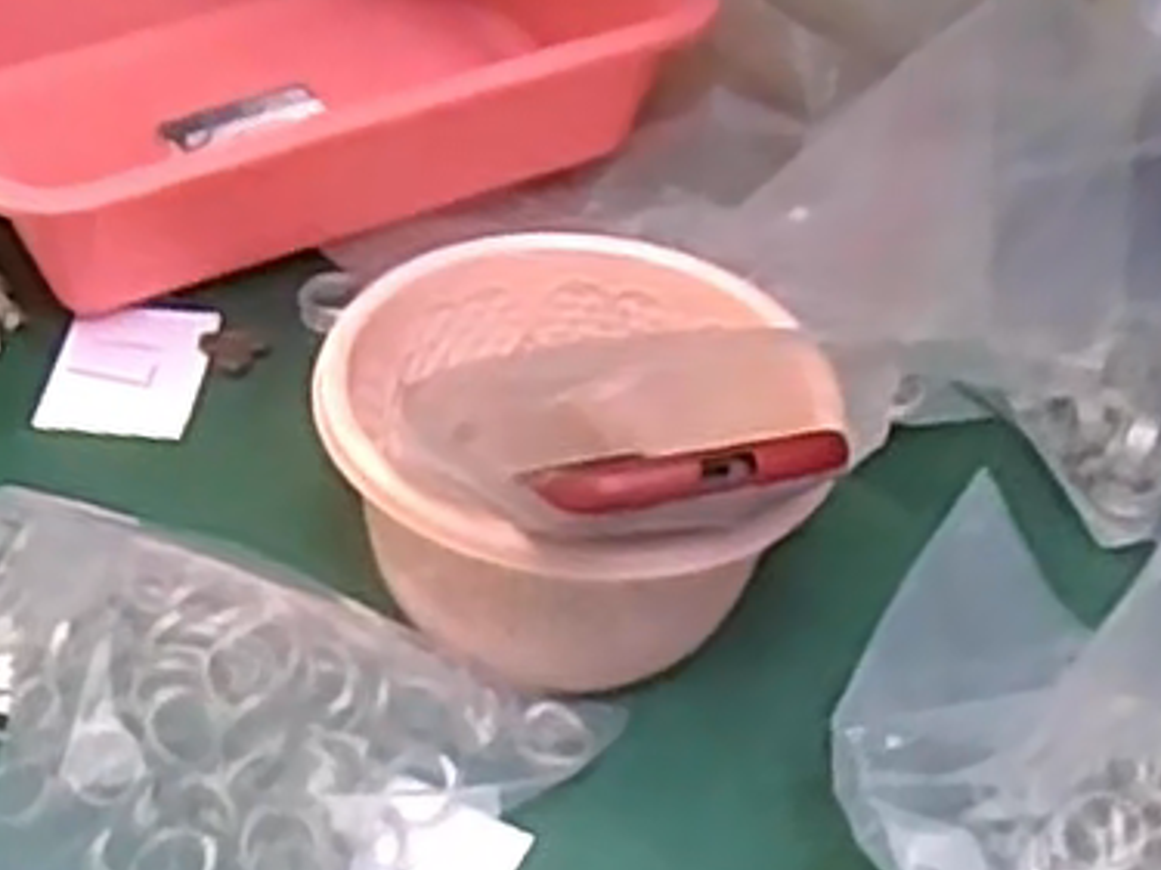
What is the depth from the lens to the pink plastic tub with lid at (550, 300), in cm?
59.3
